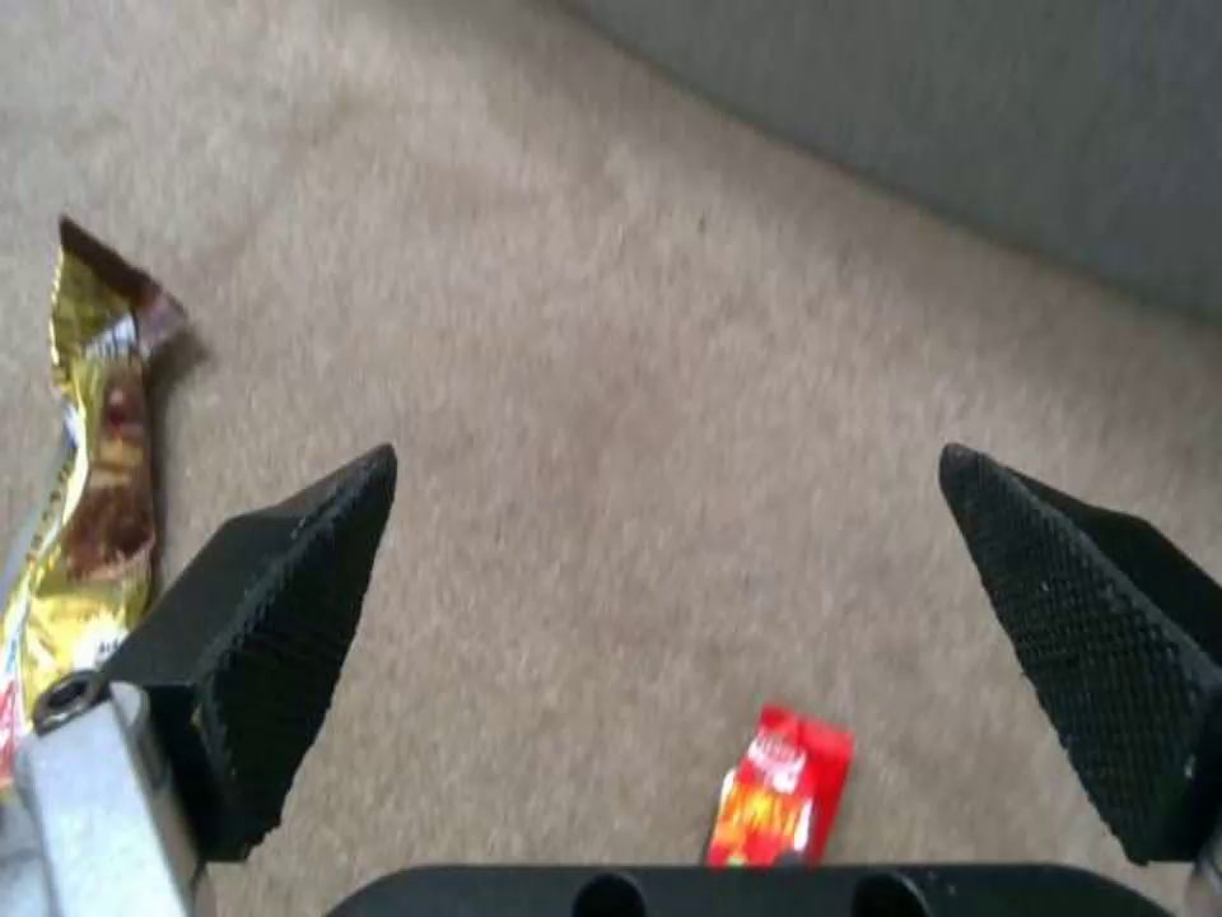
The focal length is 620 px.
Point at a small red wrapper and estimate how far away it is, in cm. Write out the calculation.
Position in the image: (779, 790)
Opposite edges: (725, 780), (837, 813)
Apparent size = √((837 − 725)² + (813 − 780)²) = 117 px
Actual size ≈ 4.2 cm
Depth = focal length × actual size / apparent size = 620 × 4.2 / 117 = 22.3 cm
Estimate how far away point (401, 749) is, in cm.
23.6
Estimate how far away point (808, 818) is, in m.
0.226
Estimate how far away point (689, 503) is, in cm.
27.4
